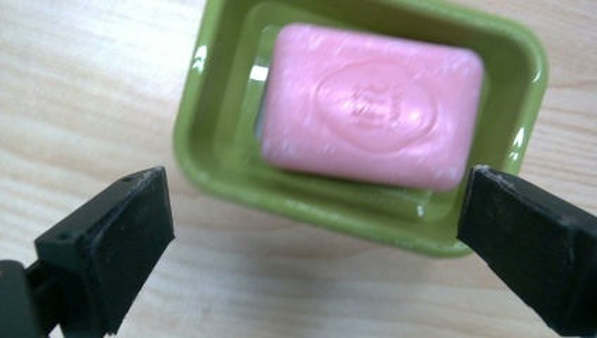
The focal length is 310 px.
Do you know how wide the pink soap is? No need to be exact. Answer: 5 centimetres
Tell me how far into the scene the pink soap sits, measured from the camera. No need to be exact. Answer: 10 centimetres
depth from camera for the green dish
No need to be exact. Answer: 13 centimetres
